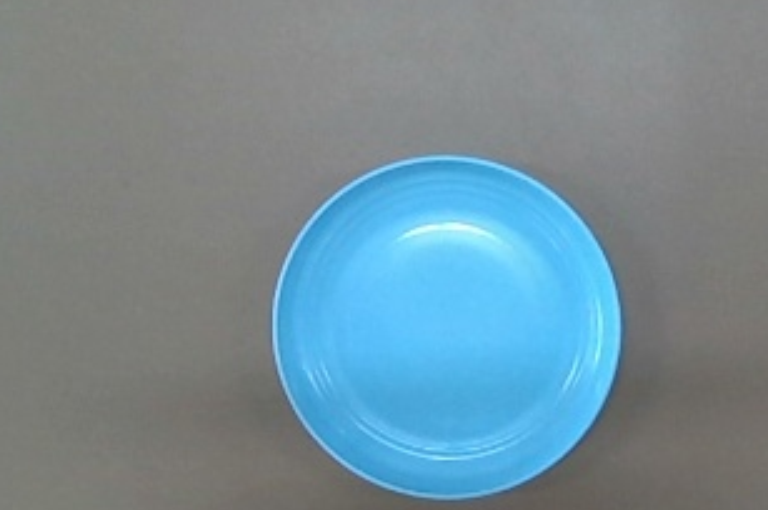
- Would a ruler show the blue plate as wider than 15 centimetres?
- yes
